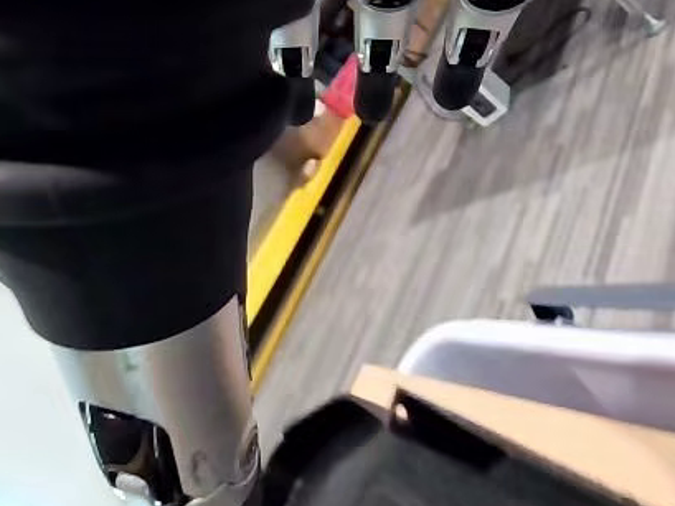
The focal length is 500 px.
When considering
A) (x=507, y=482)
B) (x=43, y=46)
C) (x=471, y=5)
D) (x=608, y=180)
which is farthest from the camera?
(x=608, y=180)

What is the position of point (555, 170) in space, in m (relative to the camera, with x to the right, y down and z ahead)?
(0.499, -0.193, 1.194)

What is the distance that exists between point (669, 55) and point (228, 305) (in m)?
1.32

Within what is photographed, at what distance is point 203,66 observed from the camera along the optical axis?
55 mm

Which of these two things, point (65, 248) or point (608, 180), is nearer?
point (65, 248)

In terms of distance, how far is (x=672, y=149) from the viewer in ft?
3.12

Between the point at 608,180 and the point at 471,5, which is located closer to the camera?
the point at 471,5

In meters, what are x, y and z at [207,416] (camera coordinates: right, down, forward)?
(-0.020, 0.025, 0.077)

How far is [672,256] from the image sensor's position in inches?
33.02

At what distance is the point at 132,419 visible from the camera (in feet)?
0.23

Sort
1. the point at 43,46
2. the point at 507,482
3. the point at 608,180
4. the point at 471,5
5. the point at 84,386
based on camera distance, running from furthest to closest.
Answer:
the point at 608,180, the point at 507,482, the point at 471,5, the point at 84,386, the point at 43,46

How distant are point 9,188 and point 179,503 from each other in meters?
0.07

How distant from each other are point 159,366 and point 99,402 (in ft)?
0.04

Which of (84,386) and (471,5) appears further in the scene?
(471,5)

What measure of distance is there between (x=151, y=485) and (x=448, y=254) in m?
1.31

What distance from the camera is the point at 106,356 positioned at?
0.06 meters

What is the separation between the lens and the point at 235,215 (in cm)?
6.5

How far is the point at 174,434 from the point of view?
7.3 centimetres

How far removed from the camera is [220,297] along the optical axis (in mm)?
66

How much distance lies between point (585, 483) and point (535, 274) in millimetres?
947

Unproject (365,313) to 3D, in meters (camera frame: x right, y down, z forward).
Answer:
(0.084, 0.183, 1.556)

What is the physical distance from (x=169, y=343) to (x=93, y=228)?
18 mm

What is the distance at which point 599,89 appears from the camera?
1227 millimetres
